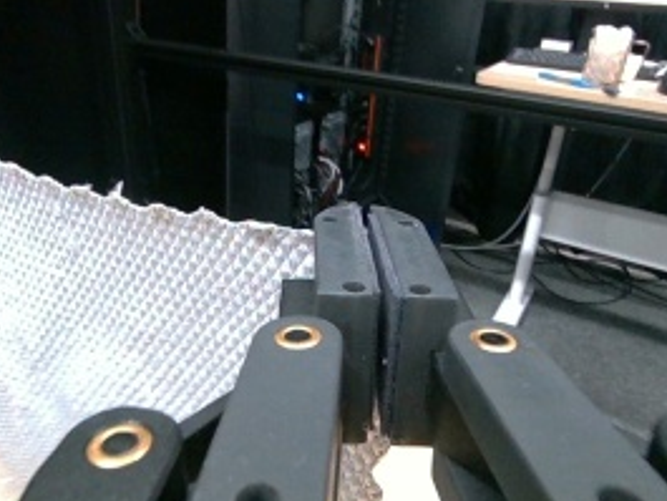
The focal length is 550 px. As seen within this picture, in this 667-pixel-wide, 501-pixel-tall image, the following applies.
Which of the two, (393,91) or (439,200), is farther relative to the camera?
(439,200)

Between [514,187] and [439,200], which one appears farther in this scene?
[514,187]

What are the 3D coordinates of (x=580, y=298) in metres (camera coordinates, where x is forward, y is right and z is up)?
(1.715, 0.764, -0.147)

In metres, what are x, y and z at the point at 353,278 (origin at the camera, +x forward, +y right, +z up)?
(0.084, 0.003, -0.004)

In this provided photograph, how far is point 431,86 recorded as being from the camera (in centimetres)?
97.2

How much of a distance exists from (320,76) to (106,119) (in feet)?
2.168

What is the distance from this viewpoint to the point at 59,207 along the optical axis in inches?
6.29

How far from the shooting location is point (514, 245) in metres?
1.889

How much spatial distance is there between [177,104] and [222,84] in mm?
146

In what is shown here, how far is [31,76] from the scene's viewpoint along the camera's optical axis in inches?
47.08

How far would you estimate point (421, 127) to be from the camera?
1.675 meters

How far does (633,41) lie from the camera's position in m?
0.989

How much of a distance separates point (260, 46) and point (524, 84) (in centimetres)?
72.4

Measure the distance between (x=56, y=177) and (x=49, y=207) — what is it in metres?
1.316

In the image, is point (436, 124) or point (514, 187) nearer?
point (436, 124)

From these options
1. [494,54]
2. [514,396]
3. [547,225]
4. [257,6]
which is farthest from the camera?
[494,54]

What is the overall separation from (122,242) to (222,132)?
141.5cm

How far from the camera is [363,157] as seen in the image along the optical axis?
202.1cm

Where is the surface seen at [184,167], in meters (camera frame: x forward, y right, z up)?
(1.568, -0.431, 0.242)

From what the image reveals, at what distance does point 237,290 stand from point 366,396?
0.046 metres

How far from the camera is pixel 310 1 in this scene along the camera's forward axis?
1.743 metres

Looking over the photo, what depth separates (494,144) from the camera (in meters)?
1.863

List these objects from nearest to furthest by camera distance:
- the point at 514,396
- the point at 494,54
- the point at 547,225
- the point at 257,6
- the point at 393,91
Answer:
the point at 514,396, the point at 393,91, the point at 257,6, the point at 547,225, the point at 494,54
